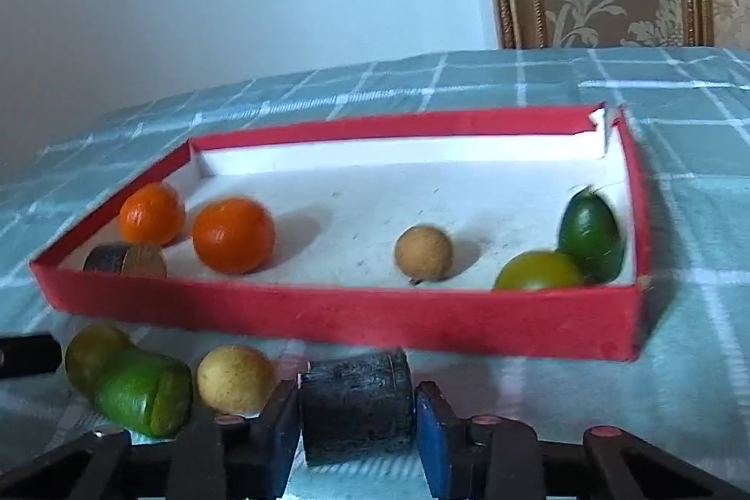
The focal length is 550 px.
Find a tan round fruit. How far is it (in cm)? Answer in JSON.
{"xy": [422, 252], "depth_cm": 24.2}
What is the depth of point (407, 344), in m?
0.213
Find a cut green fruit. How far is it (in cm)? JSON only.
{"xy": [141, 391], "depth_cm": 18.4}
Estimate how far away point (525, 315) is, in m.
0.184
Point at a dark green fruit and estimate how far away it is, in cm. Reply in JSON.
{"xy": [588, 234], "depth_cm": 21.2}
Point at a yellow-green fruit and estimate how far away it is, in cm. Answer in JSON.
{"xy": [92, 355], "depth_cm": 20.7}
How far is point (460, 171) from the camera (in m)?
0.342
